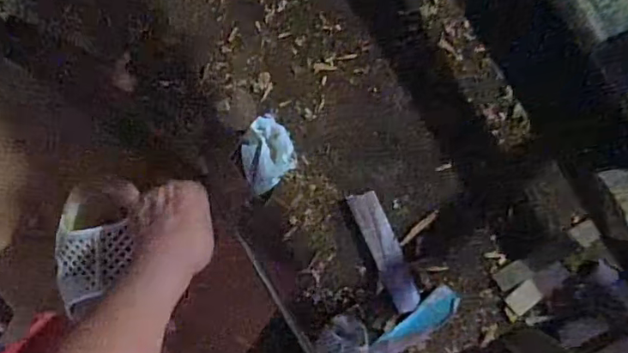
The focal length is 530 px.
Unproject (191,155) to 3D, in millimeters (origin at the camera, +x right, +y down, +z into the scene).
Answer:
(-238, -42, 1009)

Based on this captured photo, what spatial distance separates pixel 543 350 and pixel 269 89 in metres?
0.693

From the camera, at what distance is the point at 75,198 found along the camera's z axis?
509 millimetres

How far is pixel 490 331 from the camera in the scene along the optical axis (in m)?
1.030

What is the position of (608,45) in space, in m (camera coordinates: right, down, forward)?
(0.168, -0.075, 0.334)

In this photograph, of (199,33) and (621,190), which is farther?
(199,33)

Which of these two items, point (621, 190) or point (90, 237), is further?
point (90, 237)

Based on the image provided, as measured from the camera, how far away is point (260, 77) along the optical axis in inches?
39.56

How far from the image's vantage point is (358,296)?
1.009 meters

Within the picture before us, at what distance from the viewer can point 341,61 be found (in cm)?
101.6

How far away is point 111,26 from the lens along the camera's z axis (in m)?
1.006

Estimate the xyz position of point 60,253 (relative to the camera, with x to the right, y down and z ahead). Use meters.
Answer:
(-0.248, 0.075, 0.491)

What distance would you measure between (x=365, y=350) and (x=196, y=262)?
0.645m

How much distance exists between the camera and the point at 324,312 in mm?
1006

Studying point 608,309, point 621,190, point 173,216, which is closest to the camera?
point 621,190

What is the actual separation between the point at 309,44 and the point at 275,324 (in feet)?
1.757

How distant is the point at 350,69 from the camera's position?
101.6cm

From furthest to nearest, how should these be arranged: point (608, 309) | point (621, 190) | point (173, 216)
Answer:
point (608, 309) → point (173, 216) → point (621, 190)

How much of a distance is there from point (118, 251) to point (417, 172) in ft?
2.141

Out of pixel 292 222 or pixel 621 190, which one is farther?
pixel 292 222

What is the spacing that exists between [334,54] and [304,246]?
1.202 ft

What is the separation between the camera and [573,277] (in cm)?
99.2

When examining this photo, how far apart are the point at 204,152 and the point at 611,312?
2.472ft
